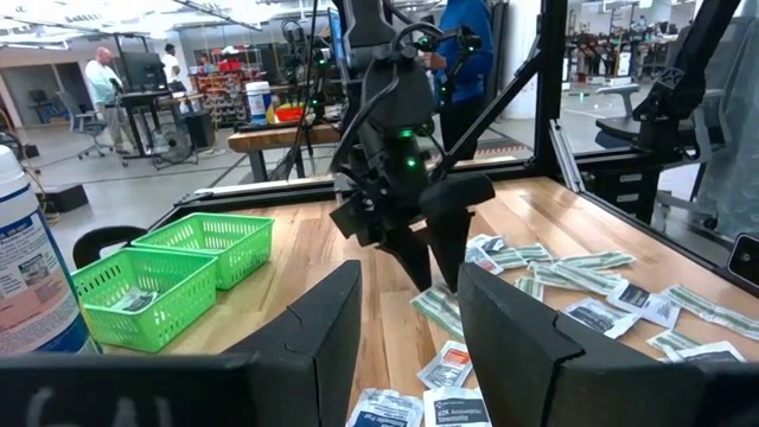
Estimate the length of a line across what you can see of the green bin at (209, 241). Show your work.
Physical span ≈ 17.2 cm
Edges: (132, 244), (269, 255)
Span in pixels = sqrt((269 - 132)^2 + (255 - 244)^2) = 137 px
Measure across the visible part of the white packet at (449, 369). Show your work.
Physical span ≈ 3.2 cm
Edges: (435, 356), (462, 381)
Span in pixels = sqrt((462 - 435)^2 + (381 - 356)^2) = 37 px
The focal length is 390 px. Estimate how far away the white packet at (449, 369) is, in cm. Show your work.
Depth = focal length * physical span / span in pixels = 390 * 3.2 / 37 = 33.7 cm
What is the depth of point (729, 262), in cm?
39.6
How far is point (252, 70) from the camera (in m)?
4.519
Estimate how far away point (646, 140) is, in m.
0.798
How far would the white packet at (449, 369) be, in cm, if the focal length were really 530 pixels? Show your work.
Depth = focal length * physical span / span in pixels = 530 * 3.2 / 37 = 45.8 cm
